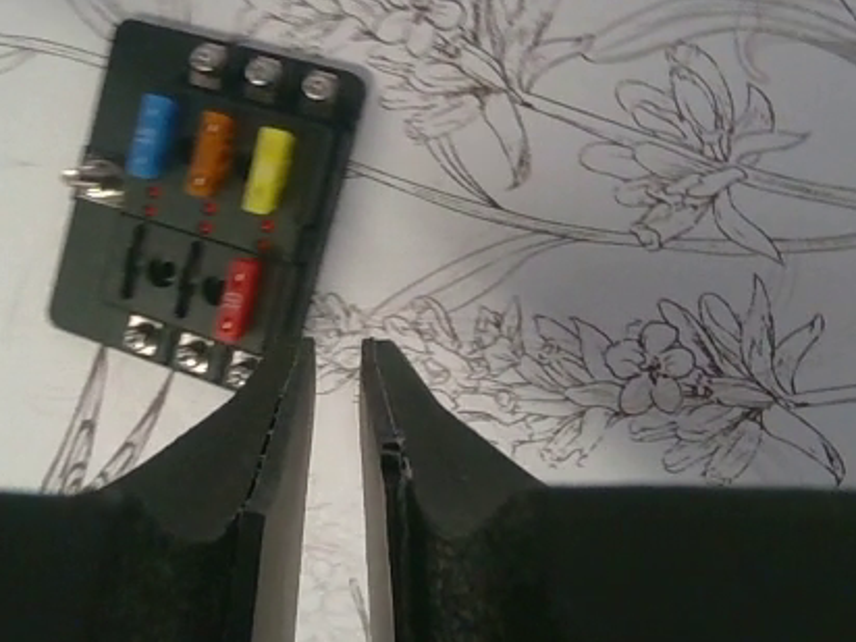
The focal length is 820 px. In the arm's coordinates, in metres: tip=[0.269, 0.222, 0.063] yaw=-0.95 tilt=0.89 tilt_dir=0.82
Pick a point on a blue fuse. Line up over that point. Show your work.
Blue fuse: pixel (158, 113)
Spot straight below the gripper: (380, 327)
Error right in the image: about -0.045 m
Error up in the image: about 0.051 m
Image right, in the arm's axes = (cos(yaw), sin(yaw)) = (cos(-0.95), sin(-0.95)) = (0.582, -0.813)
Image up, in the arm's axes = (-sin(yaw), cos(yaw)) = (0.813, 0.582)
Move = error right * image right + error up * image up = -0.045 * (0.582, -0.813) + 0.051 * (0.813, 0.582) = (0.015, 0.066) m
Goal = tip + move = (0.269, 0.222) + (0.015, 0.066) = (0.284, 0.288) m
Length of the move = sqrt(0.015^2 + 0.066^2) = 0.068 m
Already lined up (within 0.02 m)? 0.068 >= 0.02, so no
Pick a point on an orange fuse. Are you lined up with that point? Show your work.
Orange fuse: pixel (212, 150)
Spot straight below the gripper: (380, 327)
Error right in the image: about -0.032 m
Error up in the image: about 0.041 m
Image right, in the arm's axes = (cos(yaw), sin(yaw)) = (cos(-0.95), sin(-0.95)) = (0.582, -0.813)
Image up, in the arm's axes = (-sin(yaw), cos(yaw)) = (0.813, 0.582)
Move = error right * image right + error up * image up = -0.032 * (0.582, -0.813) + 0.041 * (0.813, 0.582) = (0.015, 0.050) m
Goal = tip + move = (0.269, 0.222) + (0.015, 0.050) = (0.284, 0.272) m
Length of the move = sqrt(0.015^2 + 0.050^2) = 0.052 m
Lined up (within 0.02 m)? 0.052 >= 0.02, so no
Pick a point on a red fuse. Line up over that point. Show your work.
Red fuse: pixel (242, 283)
Spot straight below the gripper: (380, 327)
Error right in the image: about -0.026 m
Error up in the image: about 0.012 m
Image right, in the arm's axes = (cos(yaw), sin(yaw)) = (cos(-0.95), sin(-0.95)) = (0.582, -0.813)
Image up, in the arm's axes = (-sin(yaw), cos(yaw)) = (0.813, 0.582)
Move = error right * image right + error up * image up = -0.026 * (0.582, -0.813) + 0.012 * (0.813, 0.582) = (-0.005, 0.028) m
Goal = tip + move = (0.269, 0.222) + (-0.005, 0.028) = (0.264, 0.250) m
Length of the move = sqrt((-0.005)^2 + 0.028^2) = 0.028 m
Already lined up (within 0.02 m)? 0.028 >= 0.02, so no
